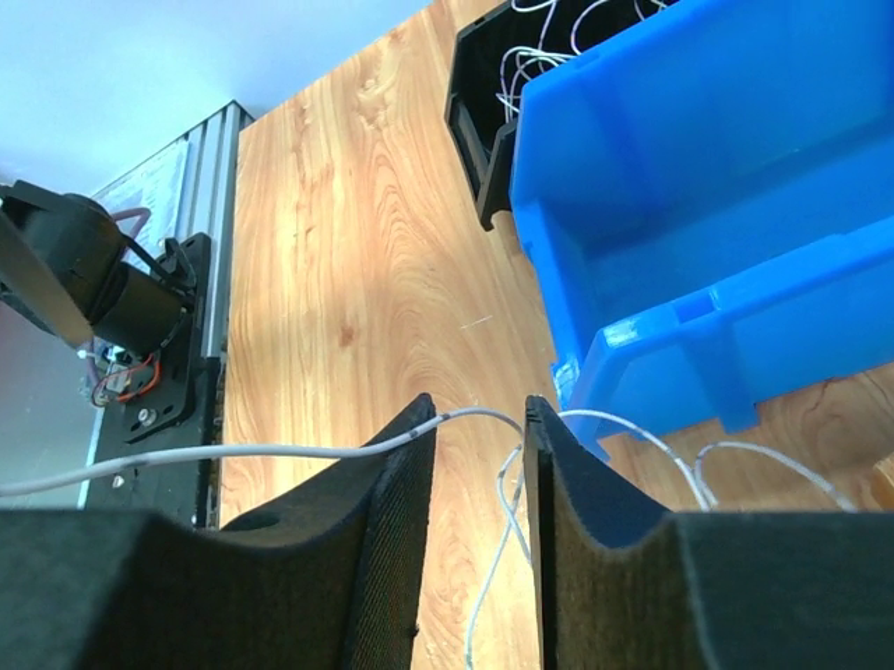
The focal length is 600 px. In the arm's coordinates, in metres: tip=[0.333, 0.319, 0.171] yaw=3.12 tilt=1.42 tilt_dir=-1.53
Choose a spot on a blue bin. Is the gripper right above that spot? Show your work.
Blue bin: at (809, 173)
Going straight down, the gripper lands at: (636, 539)
Offset right in the image ≈ 0.114 m
Offset up in the image ≈ 0.175 m
Image right, in the arm's axes = (cos(yaw), sin(yaw)) = (cos(3.12), sin(3.12)) = (-1.000, 0.022)
Image up, in the arm's axes = (-sin(yaw), cos(yaw)) = (-0.022, -1.000)
Move = offset right × image right + offset up × image up = 0.114 × (-1.000, 0.022) + 0.175 × (-0.022, -1.000) = (-0.118, -0.172) m
New position = tip + move = (0.333, 0.319) + (-0.118, -0.172) = (0.215, 0.147) m
Distance to move = √((-0.118)² + (-0.172)²) = 0.209 m
Lined up (within 0.02 m)? 0.209 ≥ 0.02, so no
